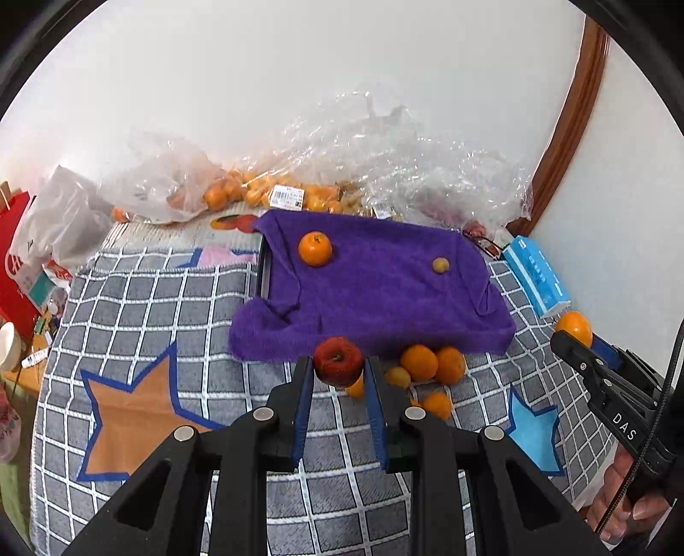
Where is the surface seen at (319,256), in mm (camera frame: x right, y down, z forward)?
(-23, -50, 321)

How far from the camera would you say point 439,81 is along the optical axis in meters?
0.34

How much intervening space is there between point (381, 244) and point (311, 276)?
134 mm

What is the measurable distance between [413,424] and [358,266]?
296 mm

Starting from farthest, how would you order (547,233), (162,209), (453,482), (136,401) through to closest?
(547,233) > (162,209) > (136,401) > (453,482)

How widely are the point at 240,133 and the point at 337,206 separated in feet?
0.74

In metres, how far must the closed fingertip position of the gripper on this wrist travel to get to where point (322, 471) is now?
0.13

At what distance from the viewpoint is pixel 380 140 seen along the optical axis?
0.38m

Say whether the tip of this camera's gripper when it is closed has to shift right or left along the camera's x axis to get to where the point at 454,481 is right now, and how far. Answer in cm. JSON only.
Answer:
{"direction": "right", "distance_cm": 2.8}

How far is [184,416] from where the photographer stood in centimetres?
19.0

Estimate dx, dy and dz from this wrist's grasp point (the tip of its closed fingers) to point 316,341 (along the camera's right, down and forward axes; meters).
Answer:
(-0.018, 0.005, 0.105)

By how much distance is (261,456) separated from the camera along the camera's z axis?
0.200 ft

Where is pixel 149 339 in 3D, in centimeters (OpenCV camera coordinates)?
(-20.2, 4.5, 22.8)

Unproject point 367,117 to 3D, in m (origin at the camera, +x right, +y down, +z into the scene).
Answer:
(0.046, -0.272, 0.329)

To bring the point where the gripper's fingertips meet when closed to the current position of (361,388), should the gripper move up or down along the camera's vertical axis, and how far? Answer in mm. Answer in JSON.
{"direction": "down", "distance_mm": 48}

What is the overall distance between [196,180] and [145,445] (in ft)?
1.10

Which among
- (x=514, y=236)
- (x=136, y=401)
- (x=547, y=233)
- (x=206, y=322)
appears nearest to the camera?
(x=136, y=401)

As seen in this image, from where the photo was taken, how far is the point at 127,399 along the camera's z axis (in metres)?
0.18

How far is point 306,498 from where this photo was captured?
167 mm

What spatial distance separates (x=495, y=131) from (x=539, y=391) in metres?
0.53

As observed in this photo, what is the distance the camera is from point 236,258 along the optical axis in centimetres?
32.3

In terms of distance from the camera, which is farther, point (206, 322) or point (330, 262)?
point (330, 262)

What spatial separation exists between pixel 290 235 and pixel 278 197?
0.09 meters

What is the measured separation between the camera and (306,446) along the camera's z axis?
201 millimetres

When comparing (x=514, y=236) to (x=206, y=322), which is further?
(x=514, y=236)

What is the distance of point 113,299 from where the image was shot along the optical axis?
0.787 feet

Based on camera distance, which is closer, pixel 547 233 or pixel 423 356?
pixel 423 356
